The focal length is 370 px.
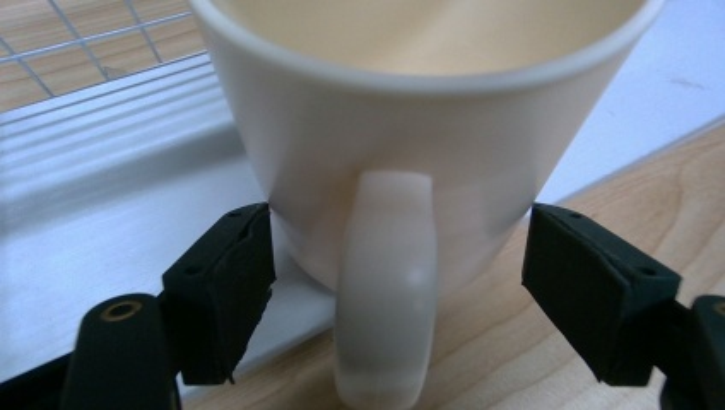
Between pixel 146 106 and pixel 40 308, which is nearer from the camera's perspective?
pixel 40 308

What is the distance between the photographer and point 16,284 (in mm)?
126

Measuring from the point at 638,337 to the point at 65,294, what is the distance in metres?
0.161

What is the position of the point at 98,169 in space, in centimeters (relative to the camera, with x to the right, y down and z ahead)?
(-10.8, -1.4, 15.0)

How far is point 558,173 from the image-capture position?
0.149 metres

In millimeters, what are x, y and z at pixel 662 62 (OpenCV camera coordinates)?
(149, -71, 183)

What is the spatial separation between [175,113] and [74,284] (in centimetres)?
8.0

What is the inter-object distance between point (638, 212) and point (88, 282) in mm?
217

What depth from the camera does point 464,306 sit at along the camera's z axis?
138 mm

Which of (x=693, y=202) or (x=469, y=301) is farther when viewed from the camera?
(x=693, y=202)

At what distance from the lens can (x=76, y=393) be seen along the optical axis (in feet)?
0.153

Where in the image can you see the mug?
[428, 161]

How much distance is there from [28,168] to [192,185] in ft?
0.231

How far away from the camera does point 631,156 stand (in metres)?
0.154

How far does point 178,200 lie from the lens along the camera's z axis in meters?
0.143

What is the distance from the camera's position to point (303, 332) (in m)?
0.120

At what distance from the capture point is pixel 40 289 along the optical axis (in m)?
0.125

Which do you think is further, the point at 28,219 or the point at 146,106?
the point at 146,106
